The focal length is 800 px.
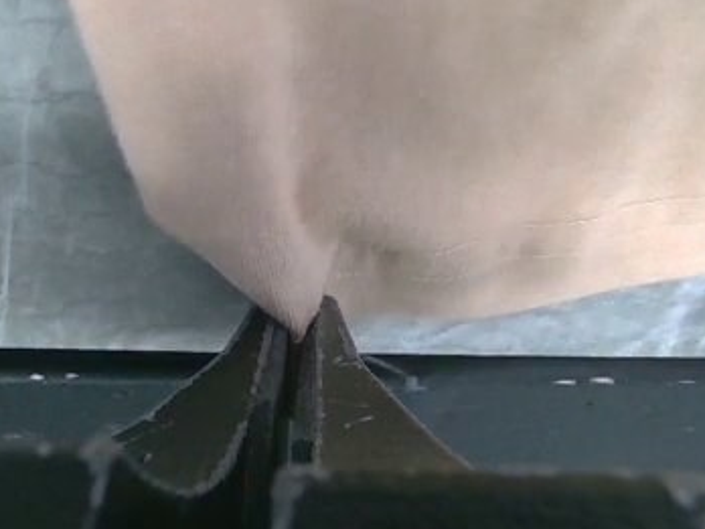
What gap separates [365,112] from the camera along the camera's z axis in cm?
13.4

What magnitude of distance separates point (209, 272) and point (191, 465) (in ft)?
0.26

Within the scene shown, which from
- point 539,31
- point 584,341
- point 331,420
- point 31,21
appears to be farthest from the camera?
point 584,341

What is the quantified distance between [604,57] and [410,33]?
36mm

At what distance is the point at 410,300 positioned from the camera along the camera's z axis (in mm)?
164

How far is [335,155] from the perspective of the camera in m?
0.14

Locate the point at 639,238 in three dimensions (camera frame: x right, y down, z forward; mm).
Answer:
(60, -6, 167)

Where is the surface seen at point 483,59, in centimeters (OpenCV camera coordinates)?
(2.2, -3.4, 13.2)

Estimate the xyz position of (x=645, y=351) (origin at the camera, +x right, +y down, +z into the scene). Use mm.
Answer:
(72, 21, 198)

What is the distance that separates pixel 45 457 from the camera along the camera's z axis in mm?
34

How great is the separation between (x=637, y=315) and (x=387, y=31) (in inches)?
3.96

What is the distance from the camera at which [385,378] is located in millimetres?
179

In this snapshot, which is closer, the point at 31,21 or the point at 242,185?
the point at 31,21

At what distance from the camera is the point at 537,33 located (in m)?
0.13

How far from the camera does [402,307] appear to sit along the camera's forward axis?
0.16m

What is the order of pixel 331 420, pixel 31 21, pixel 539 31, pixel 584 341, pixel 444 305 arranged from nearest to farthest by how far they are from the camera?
pixel 331 420, pixel 31 21, pixel 539 31, pixel 444 305, pixel 584 341

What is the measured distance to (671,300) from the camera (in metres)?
0.19

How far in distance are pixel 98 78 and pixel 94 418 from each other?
0.08 metres

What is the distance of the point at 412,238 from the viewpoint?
152mm

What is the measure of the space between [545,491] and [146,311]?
12.6cm

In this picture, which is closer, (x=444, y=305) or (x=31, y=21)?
(x=31, y=21)
